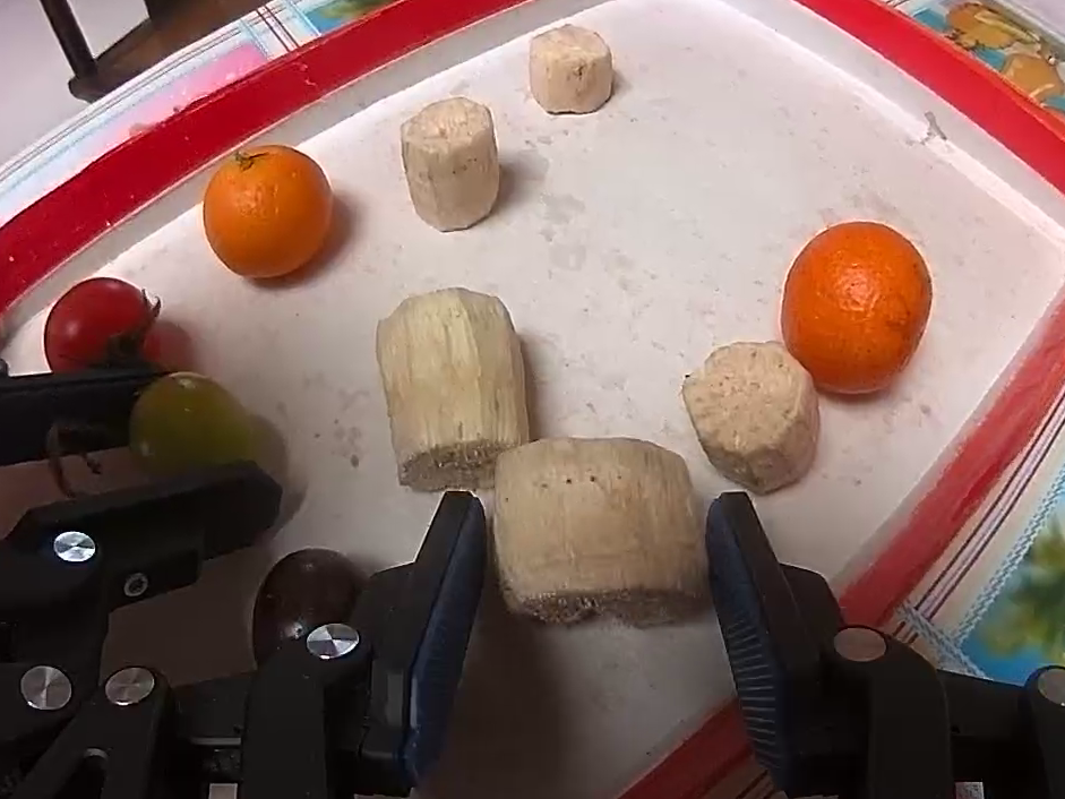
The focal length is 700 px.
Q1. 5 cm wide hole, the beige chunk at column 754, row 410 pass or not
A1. Yes.

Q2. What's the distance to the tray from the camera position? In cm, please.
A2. 20.4

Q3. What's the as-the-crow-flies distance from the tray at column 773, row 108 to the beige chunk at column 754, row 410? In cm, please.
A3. 12.1

